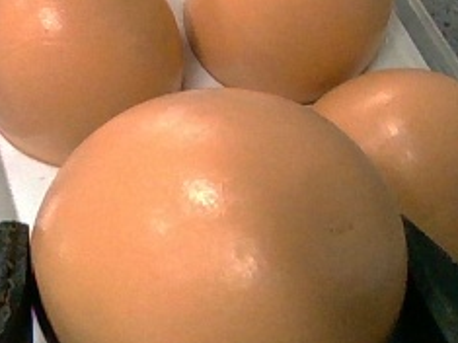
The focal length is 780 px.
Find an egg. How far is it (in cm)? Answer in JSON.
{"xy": [219, 246], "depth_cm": 7.6}
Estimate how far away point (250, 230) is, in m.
0.077
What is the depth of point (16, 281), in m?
0.086
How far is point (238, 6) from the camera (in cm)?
15.1
